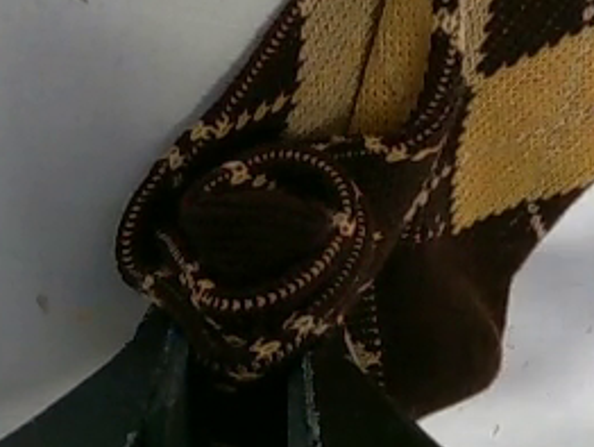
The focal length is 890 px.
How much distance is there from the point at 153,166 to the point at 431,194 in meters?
0.051

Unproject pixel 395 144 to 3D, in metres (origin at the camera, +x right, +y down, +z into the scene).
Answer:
(0.016, -0.013, 0.140)

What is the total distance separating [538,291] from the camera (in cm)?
21.8

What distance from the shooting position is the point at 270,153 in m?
0.134

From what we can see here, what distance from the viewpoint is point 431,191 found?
160 mm

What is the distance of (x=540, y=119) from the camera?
0.524ft

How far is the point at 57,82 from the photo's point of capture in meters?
0.127

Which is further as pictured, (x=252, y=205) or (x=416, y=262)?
(x=416, y=262)

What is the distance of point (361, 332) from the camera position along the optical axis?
166 millimetres

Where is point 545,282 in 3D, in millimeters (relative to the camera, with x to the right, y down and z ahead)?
(61, 14, 218)

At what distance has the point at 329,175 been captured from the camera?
133mm

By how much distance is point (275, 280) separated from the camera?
12.7 cm

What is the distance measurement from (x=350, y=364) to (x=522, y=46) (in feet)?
0.237

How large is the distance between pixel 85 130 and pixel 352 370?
57 mm

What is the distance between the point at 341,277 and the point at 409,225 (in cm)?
3.3

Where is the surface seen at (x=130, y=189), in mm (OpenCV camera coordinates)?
(-27, -6, 143)

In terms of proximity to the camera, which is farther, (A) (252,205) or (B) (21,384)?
(B) (21,384)

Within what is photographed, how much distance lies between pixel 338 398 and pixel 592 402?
0.189 meters

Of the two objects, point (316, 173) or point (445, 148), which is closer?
point (316, 173)

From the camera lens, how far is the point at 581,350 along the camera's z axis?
24.4cm
